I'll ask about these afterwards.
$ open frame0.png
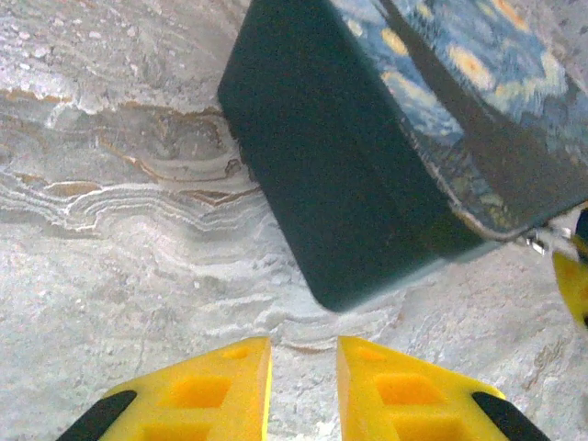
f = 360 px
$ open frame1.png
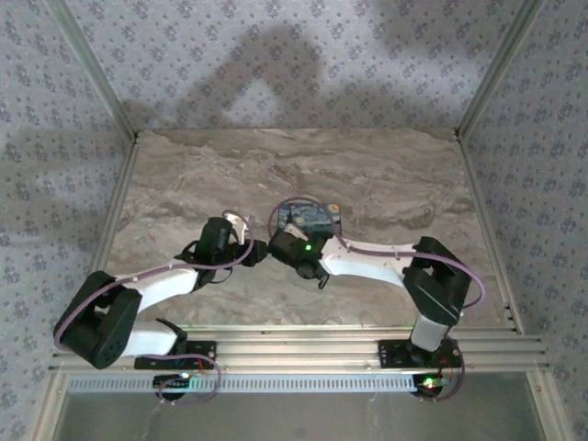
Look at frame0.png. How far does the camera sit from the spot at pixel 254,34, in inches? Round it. 5 in
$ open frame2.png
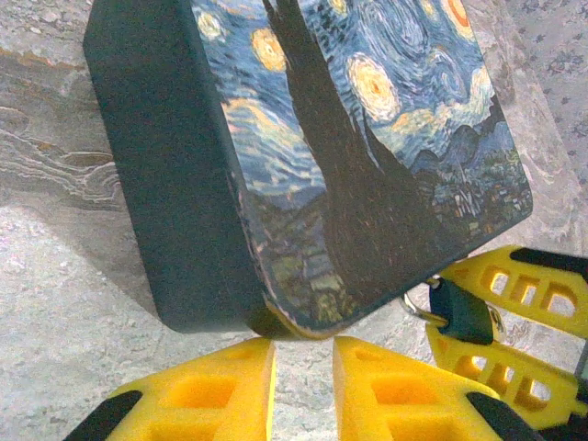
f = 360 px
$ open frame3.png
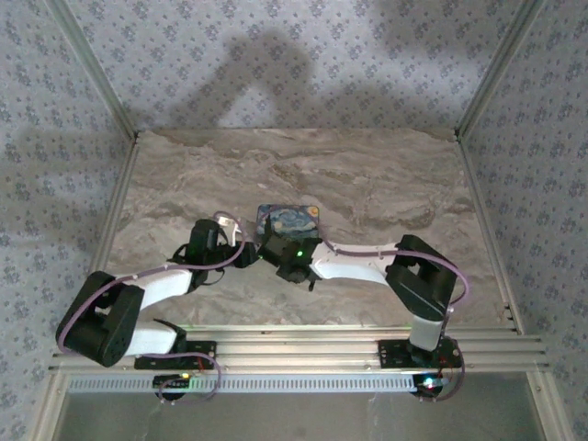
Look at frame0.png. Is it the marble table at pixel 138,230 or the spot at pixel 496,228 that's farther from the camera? the marble table at pixel 138,230
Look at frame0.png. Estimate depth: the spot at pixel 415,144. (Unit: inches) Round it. 4 in
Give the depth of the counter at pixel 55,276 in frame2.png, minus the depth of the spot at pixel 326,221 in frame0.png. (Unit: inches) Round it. -1 in
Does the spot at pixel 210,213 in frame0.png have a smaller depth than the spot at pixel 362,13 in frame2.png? nope
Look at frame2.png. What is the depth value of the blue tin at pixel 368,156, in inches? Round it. 4 in
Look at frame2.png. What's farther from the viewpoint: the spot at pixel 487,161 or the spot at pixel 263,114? the spot at pixel 487,161
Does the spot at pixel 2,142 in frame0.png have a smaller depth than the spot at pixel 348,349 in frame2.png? nope
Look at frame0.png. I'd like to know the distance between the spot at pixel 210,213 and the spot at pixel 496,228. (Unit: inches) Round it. 4 in
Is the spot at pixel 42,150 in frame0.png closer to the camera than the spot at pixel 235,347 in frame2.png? nope
